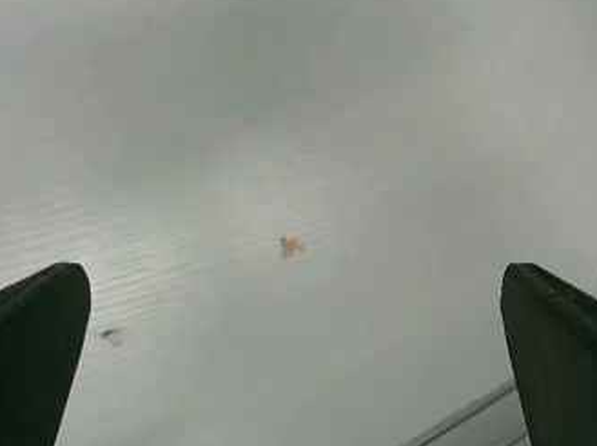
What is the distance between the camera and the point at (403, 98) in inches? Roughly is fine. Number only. 18
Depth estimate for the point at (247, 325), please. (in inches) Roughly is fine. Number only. 14
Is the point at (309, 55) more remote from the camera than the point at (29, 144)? yes
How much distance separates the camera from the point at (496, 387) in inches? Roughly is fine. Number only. 17
